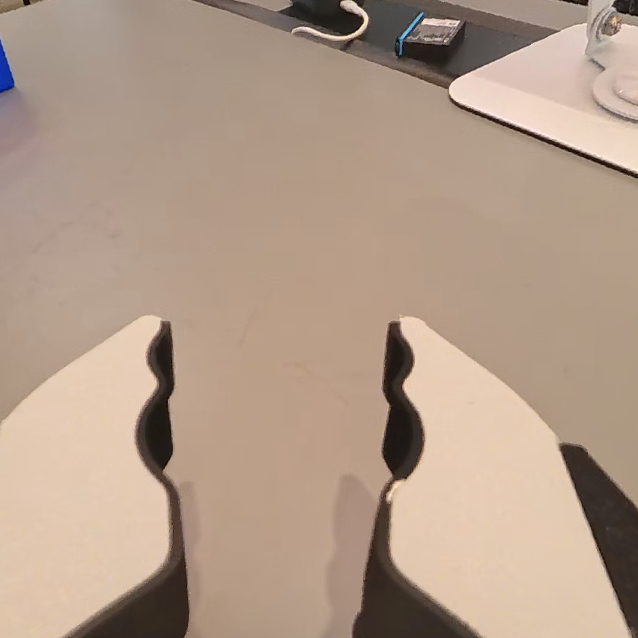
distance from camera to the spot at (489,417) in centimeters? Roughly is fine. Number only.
10
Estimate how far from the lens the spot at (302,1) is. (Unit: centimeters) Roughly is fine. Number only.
57
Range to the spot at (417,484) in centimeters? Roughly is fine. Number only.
8
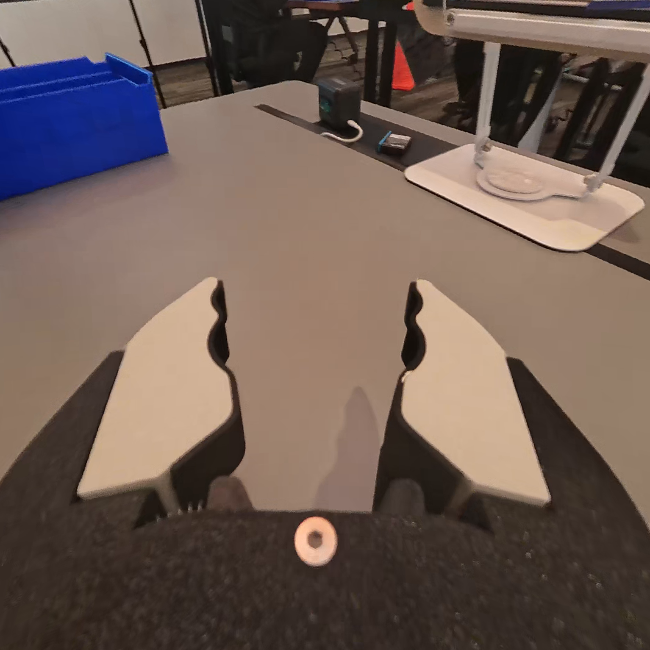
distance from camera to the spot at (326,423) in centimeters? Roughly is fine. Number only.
22
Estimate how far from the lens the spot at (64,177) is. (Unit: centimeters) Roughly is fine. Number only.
44
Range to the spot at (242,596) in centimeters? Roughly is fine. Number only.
5
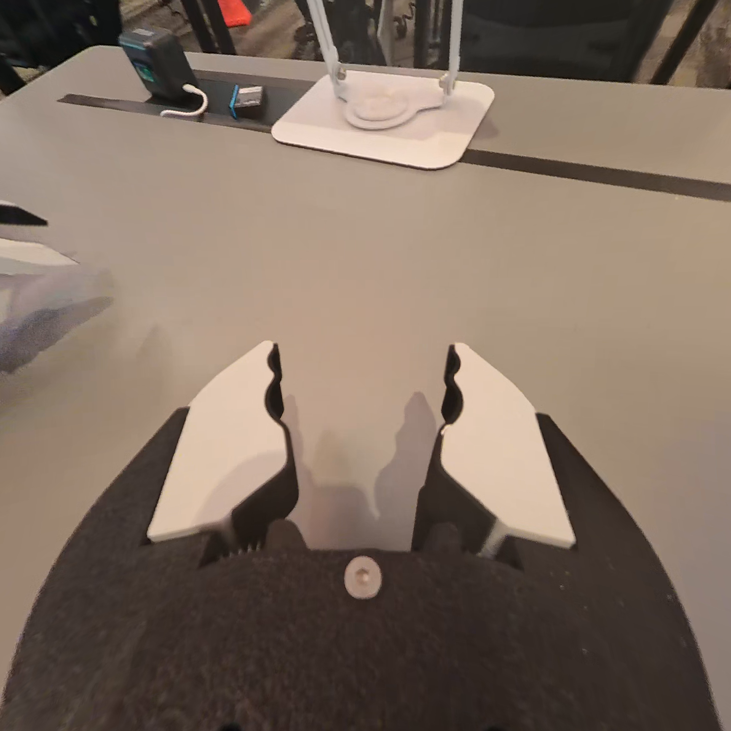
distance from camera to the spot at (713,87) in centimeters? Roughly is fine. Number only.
155
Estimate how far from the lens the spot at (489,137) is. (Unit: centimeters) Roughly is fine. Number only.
32
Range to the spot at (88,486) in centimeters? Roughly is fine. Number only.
20
